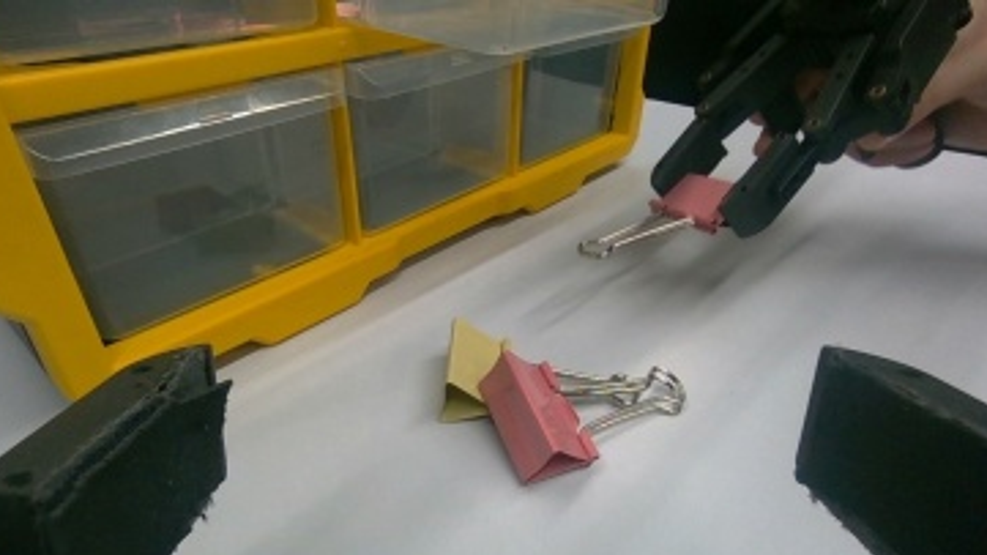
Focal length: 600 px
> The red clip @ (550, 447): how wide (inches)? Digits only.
1.1
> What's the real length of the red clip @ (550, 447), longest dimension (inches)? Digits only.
1.8
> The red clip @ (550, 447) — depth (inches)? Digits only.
7.5
